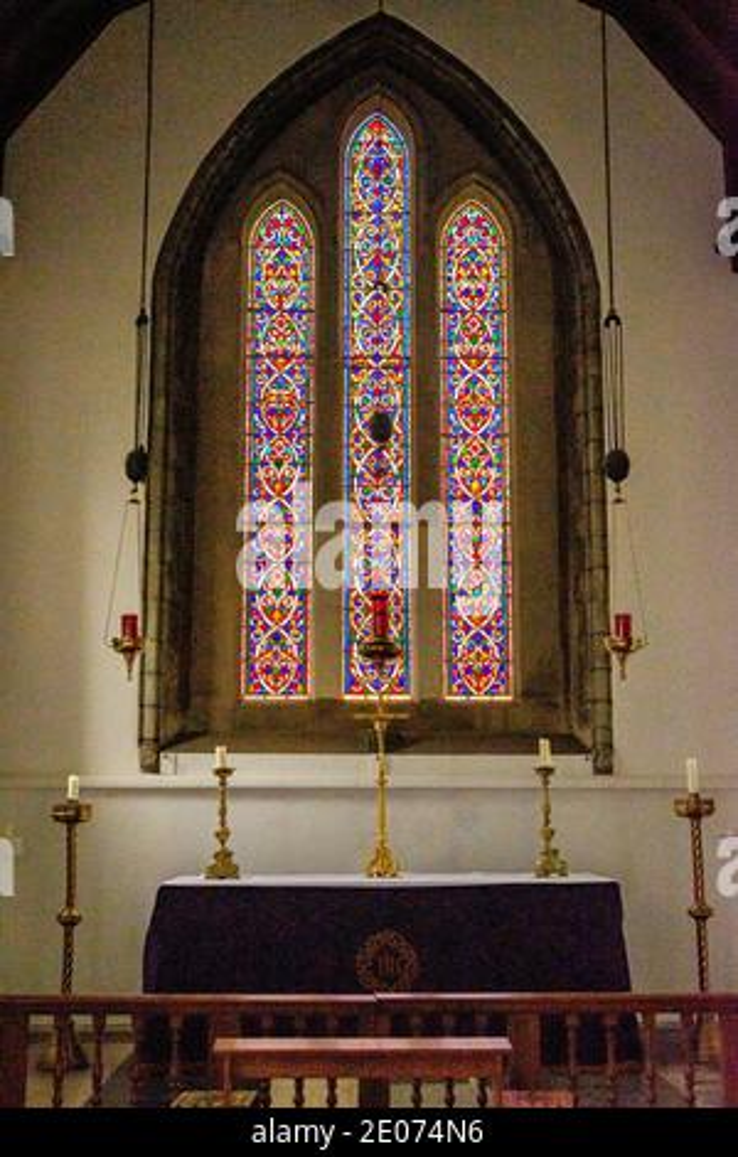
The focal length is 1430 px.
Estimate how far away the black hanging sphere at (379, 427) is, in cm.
754.7
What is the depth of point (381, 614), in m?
6.31
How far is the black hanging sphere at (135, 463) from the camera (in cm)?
721.1
